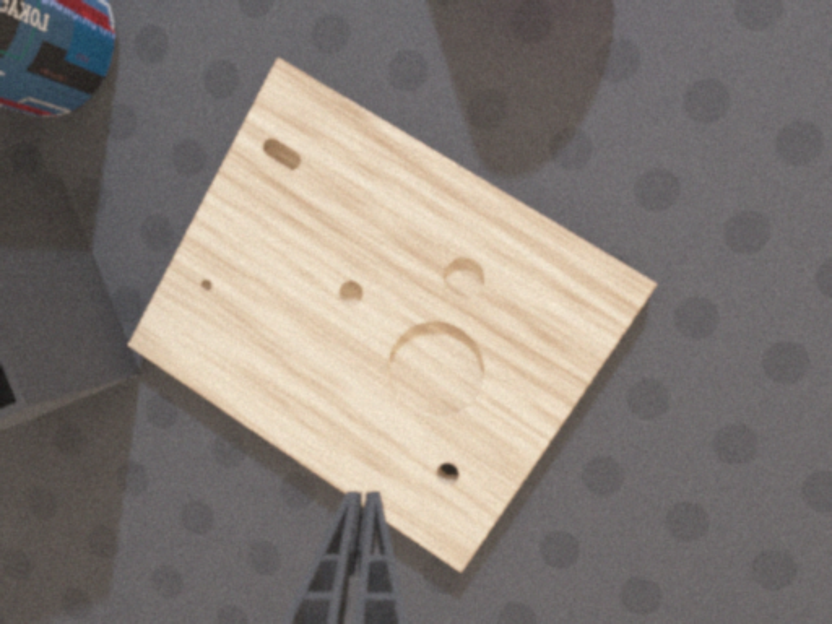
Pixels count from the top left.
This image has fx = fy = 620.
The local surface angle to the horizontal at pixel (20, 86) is 90 deg.
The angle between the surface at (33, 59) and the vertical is 0 deg.
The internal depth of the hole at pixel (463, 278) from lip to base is 3mm.
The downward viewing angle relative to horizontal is 78 deg.
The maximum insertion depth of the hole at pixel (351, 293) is 5mm.
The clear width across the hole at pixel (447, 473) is 10mm.
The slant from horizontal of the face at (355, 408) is 0 deg.
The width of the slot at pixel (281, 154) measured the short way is 9mm.
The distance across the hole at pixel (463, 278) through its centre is 18mm.
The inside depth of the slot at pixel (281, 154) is 8mm.
